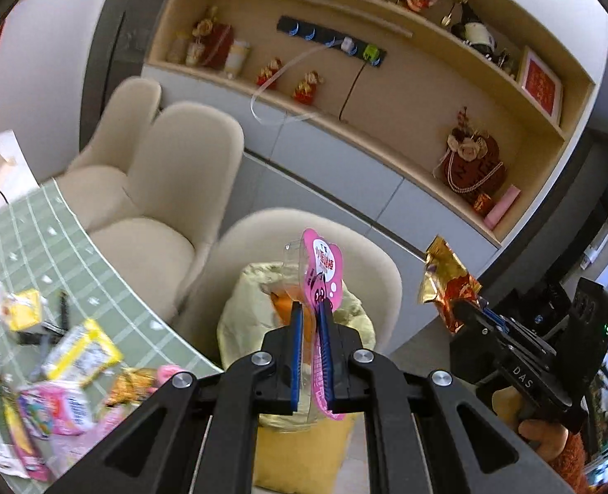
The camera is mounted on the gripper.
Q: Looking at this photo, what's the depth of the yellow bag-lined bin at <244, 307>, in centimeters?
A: It's about 31.1 cm away.
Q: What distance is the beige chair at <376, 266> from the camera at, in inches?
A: Roughly 17.9 in.
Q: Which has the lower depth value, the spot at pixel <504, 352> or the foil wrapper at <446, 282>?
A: The spot at pixel <504, 352> is closest.
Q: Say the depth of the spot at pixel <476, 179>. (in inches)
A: Depth: 32.2 in.
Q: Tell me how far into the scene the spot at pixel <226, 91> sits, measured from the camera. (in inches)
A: I'd say 29.4 in.
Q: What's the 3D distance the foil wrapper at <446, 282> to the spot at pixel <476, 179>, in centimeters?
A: I get 89.8 cm.
